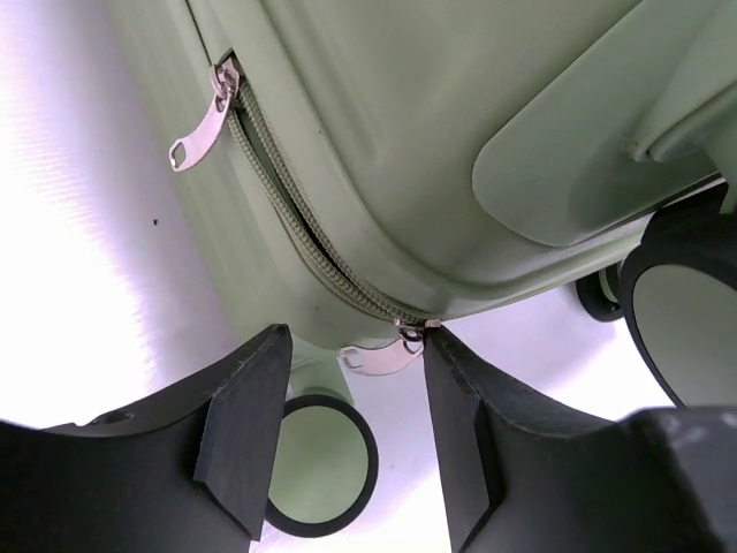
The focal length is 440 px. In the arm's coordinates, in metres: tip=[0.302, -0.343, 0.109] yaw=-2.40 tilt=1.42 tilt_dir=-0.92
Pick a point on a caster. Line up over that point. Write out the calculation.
Caster: pixel (326, 466)
Going straight down, the gripper lands at: (347, 325)
Gap right in the image ≈ 0.026 m (measured parallel to the ground, though from here the point appears left of the landing spot)
Gap up in the image ≈ -0.038 m
Image right, in the arm's axes = (cos(yaw), sin(yaw)) = (cos(-2.40), sin(-2.40)) = (-0.737, -0.675)
Image up, in the arm's axes = (-sin(yaw), cos(yaw)) = (0.675, -0.737)
Move = gap right × image right + gap up × image up = 0.026 × (-0.737, -0.675) + (-0.038) × (0.675, -0.737) = (-0.045, 0.010) m
New position = tip + move = (0.302, -0.343) + (-0.045, 0.010) = (0.257, -0.333) m
Length of the move = √((-0.045)² + 0.010²) = 0.046 m
Lined up before moving (within 0.02 m)? 0.046 ≥ 0.02, so no
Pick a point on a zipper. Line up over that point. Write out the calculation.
Zipper: pixel (234, 108)
Going straight down, the gripper lands at: (347, 325)
Gap right in the image ≈ -0.050 m
Gap up in the image ≈ 0.066 m
Image right, in the arm's axes = (cos(yaw), sin(yaw)) = (cos(-2.40), sin(-2.40)) = (-0.737, -0.675)
Image up, in the arm's axes = (-sin(yaw), cos(yaw)) = (0.675, -0.737)
Move = gap right × image right + gap up × image up = -0.050 × (-0.737, -0.675) + 0.066 × (0.675, -0.737) = (0.081, -0.015) m
New position = tip + move = (0.302, -0.343) + (0.081, -0.015) = (0.383, -0.358) m
Length of the move = √(0.081² + (-0.015)²) = 0.082 m
Lined up before moving (within 0.02 m)? 0.082 ≥ 0.02, so no
